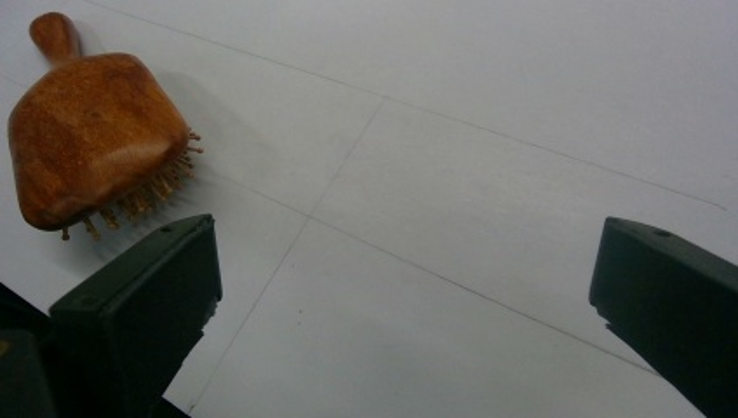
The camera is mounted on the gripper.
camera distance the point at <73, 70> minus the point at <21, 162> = 0.035 meters
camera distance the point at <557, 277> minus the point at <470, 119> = -0.045 meters
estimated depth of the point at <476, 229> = 0.197 meters
